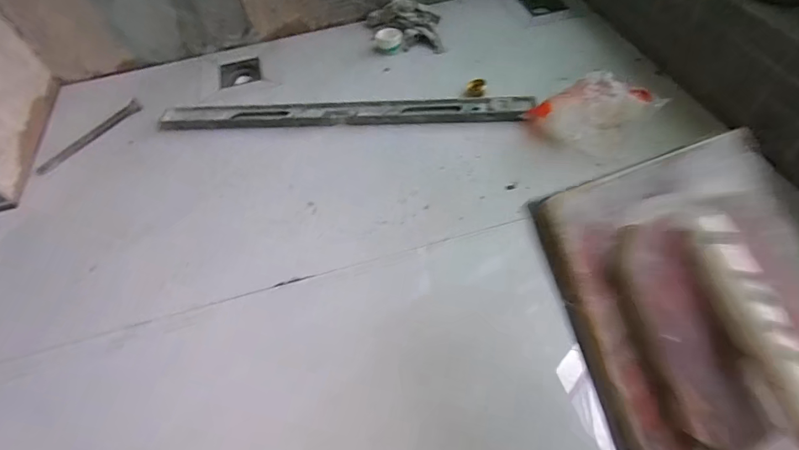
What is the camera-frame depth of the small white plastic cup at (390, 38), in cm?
103.4
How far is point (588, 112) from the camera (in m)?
0.718
